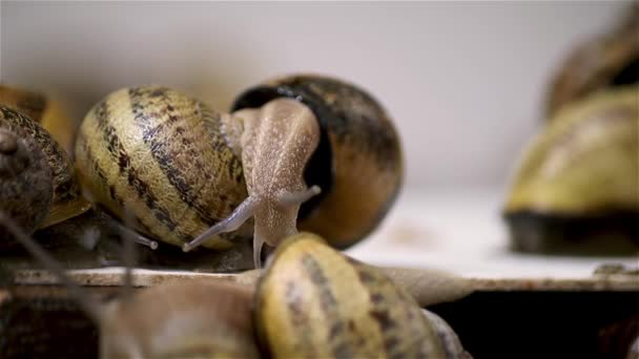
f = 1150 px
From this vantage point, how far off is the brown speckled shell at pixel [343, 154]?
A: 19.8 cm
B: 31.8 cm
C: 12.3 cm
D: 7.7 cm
A
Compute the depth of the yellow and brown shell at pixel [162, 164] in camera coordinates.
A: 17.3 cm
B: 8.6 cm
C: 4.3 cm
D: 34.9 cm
A
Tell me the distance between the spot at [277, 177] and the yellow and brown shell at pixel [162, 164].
1.9 cm
